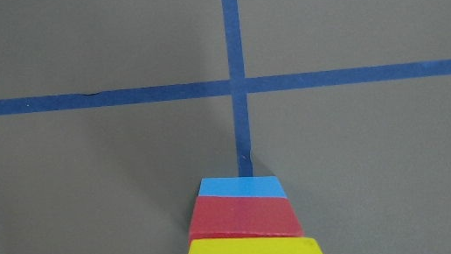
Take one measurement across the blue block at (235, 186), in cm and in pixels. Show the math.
True size: about 5.0 cm
Opposite edges: (200, 186), (281, 186)
Size in the image = 281 - 200 = 81 px
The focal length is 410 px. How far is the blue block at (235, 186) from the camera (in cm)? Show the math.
Distance from the camera = focal length * true size / size in the image = 410 * 5.0 / 81 = 25.3 cm
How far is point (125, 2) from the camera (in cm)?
26.1
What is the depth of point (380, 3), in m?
0.264
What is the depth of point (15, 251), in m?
0.272
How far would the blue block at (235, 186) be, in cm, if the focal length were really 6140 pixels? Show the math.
Distance from the camera = focal length * true size / size in the image = 6140 * 5.0 / 81 = 379.0 cm
